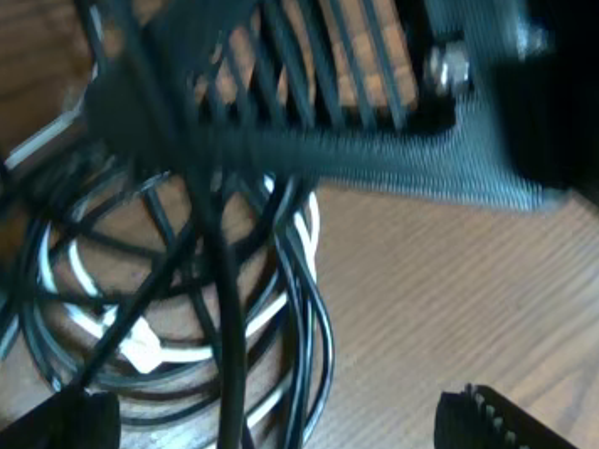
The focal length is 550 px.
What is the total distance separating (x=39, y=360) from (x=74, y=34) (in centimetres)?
12.1

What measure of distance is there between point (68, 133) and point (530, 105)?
16.9 centimetres

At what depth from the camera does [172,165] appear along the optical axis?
0.10 meters

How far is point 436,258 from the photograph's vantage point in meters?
0.26

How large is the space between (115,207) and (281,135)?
5.02 inches

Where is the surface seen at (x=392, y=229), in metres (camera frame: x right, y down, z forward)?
(0.042, 0.002, 0.252)

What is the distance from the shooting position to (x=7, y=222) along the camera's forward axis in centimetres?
18.7

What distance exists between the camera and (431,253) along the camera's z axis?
0.26 metres

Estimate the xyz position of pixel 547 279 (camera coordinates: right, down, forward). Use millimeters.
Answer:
(128, 29, 287)

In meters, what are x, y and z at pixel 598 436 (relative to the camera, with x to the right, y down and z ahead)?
(0.157, 0.112, 0.291)

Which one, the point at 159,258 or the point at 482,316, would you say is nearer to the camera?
the point at 159,258

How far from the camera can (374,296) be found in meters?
0.24

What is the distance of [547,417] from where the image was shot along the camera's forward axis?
0.912 feet

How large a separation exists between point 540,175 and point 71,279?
16.4 cm

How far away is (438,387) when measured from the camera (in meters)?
0.25

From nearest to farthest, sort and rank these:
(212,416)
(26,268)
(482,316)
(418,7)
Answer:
(418,7)
(26,268)
(212,416)
(482,316)

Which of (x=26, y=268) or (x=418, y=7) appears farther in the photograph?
(x=26, y=268)

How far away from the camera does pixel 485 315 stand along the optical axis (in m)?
0.27

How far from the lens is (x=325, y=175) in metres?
0.09

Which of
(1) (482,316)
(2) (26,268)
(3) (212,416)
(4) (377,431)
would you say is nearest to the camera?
(2) (26,268)

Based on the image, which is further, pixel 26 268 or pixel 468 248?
pixel 468 248

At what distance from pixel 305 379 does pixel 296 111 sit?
0.500 ft
